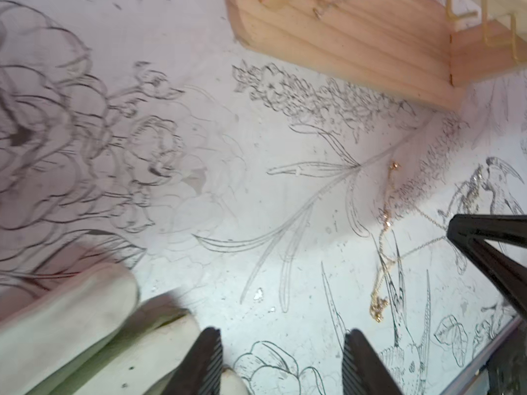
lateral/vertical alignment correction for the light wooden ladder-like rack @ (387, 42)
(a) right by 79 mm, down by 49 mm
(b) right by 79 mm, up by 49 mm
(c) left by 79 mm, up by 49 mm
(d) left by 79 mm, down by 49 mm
(b)
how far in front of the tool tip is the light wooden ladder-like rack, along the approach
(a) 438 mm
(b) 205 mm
(b)
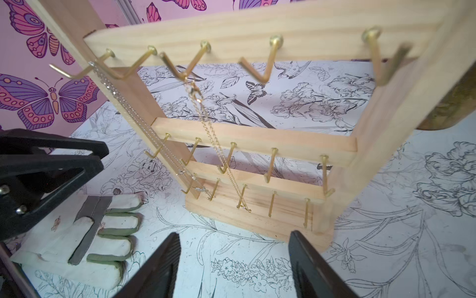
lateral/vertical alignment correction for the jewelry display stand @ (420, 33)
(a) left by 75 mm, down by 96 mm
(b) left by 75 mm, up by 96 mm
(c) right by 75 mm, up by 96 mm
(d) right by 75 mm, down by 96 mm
(c)
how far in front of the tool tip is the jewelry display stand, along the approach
18 mm.
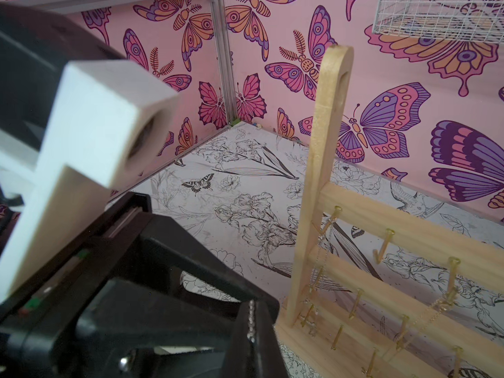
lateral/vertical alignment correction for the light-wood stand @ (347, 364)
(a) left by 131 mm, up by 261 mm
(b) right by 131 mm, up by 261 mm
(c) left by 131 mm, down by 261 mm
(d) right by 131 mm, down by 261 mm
(d)
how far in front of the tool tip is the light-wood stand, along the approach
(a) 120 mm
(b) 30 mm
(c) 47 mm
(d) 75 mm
(a)
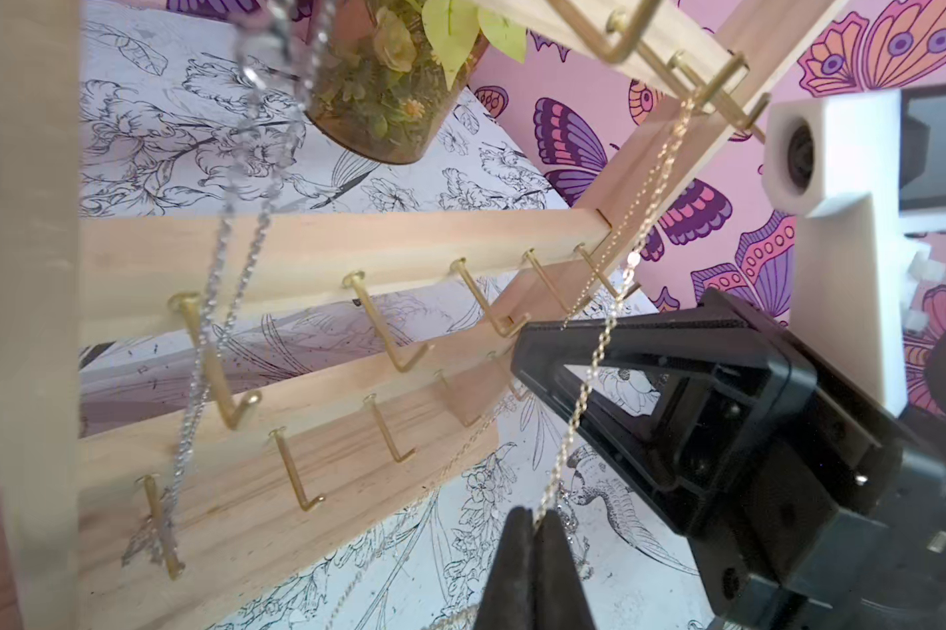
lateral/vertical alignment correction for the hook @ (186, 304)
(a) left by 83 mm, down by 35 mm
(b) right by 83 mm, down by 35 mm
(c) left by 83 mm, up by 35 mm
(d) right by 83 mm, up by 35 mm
(c)
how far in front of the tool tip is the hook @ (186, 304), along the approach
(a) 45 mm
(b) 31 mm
(b)
